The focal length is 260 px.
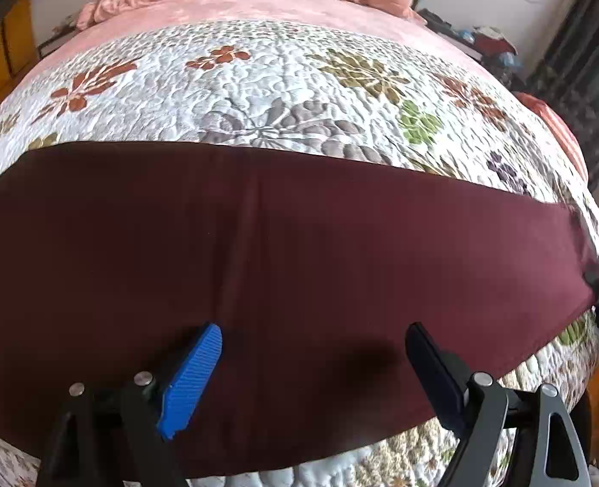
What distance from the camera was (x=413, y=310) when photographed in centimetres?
13.6

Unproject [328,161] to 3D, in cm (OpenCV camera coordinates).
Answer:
(2.0, -5.8, 17.8)

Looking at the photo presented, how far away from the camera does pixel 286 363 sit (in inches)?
4.51

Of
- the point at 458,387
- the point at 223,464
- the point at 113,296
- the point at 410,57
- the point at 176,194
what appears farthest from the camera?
the point at 410,57

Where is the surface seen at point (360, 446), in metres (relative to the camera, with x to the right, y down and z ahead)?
(0.029, 0.099, 0.099)

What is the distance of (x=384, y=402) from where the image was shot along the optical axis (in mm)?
111

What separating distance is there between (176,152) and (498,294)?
0.825ft

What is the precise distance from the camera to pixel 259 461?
89 millimetres

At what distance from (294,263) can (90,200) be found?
0.467 ft

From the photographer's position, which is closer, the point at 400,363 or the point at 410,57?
the point at 400,363

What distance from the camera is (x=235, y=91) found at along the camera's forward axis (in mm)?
219

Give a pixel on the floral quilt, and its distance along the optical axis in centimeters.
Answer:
(268, 92), 22.3 centimeters

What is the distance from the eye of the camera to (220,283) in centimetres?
12.7

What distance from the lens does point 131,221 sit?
0.435 ft

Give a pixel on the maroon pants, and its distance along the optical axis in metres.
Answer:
[268, 250], 0.139 metres

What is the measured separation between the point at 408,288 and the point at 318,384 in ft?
0.244

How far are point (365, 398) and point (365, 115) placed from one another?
0.234m

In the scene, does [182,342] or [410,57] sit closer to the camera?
[182,342]

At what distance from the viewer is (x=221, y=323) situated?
0.387ft
